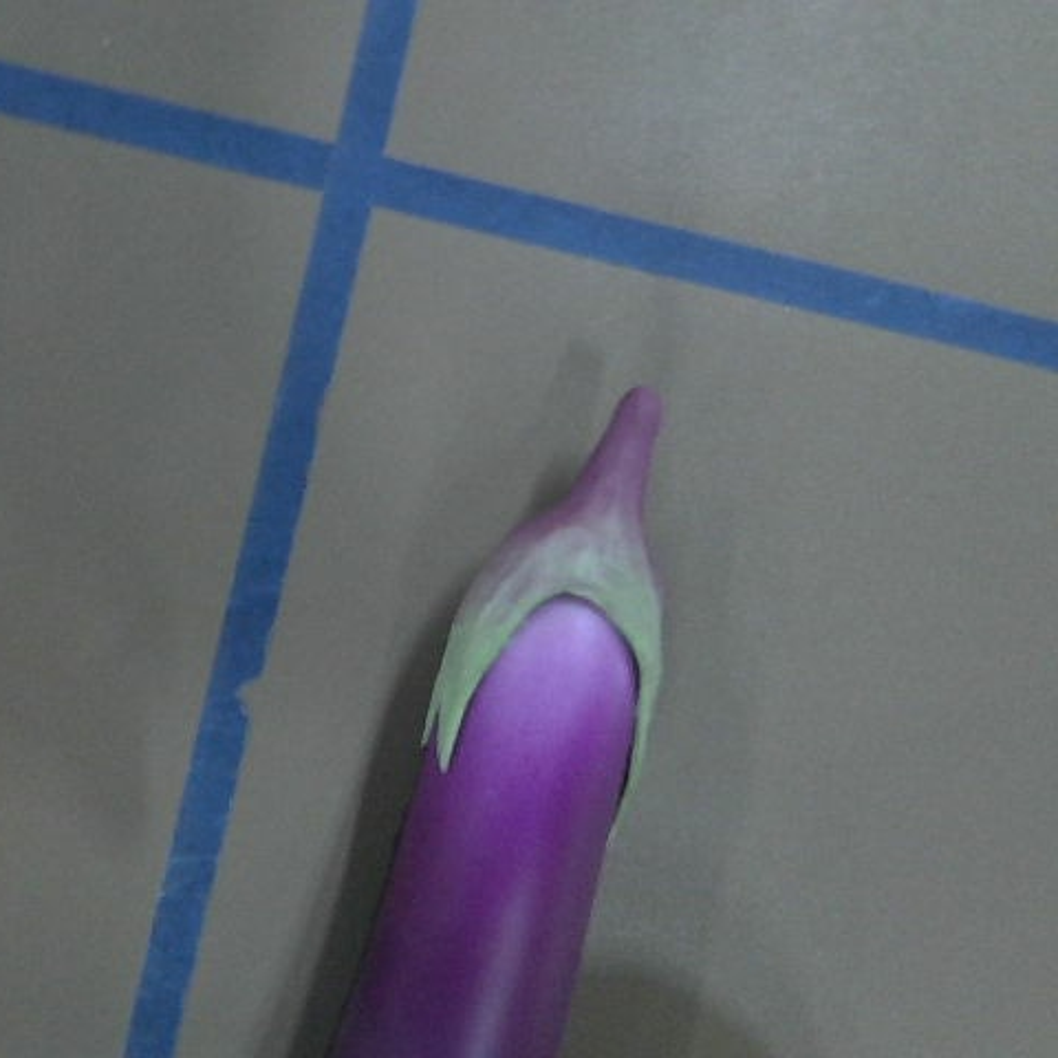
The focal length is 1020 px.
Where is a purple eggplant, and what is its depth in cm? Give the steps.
Pixel: (549, 671)
Edges: (431, 706), (637, 764)
Size in pixels = √((637 - 431)² + (764 - 706)²) = 214 px
Actual size ≈ 3.9 cm
Depth = focal length × actual size / size in pixels = 1020 × 3.9 / 214 = 18.6 cm
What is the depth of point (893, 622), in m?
0.212
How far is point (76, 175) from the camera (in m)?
0.202
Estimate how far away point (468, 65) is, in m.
0.206
